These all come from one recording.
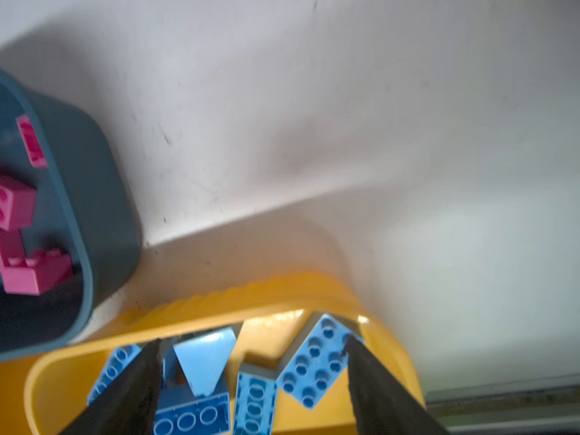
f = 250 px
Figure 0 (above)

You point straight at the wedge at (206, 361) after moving 32 millimeters left and 73 millimeters down.
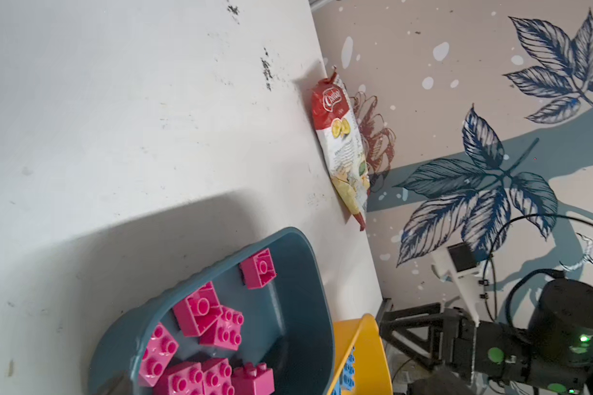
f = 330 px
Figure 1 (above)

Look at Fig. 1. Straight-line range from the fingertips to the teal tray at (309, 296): 289 millimeters.
